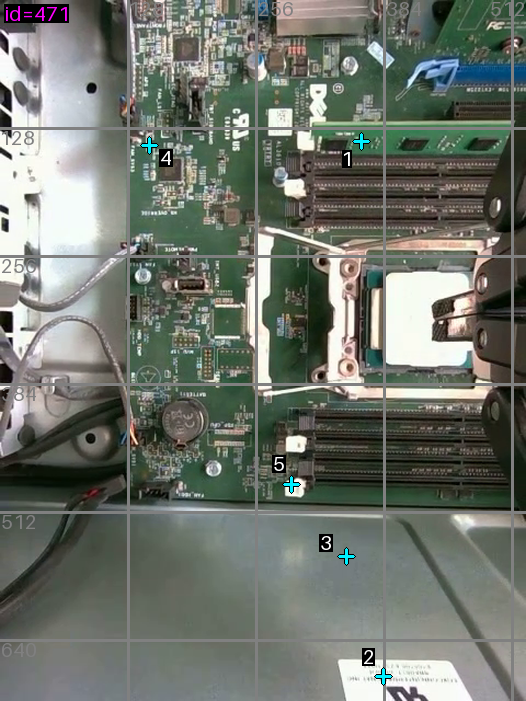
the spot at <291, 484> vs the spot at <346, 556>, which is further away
The spot at <291, 484>

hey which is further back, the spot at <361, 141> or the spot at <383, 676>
The spot at <361, 141>

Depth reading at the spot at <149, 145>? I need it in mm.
211 mm

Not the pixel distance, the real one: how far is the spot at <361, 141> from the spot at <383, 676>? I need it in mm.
191 mm

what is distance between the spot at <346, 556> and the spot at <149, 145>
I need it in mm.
206 mm

